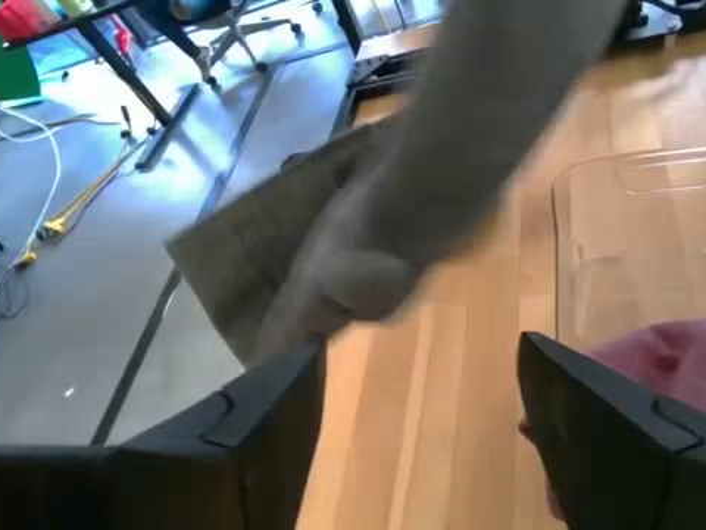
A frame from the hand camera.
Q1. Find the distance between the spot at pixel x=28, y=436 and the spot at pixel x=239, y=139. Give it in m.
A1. About 1.60 meters.

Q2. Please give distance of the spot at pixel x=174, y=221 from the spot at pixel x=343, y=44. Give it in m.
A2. I'd say 1.34 meters.

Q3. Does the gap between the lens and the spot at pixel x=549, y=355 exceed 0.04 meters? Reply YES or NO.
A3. YES

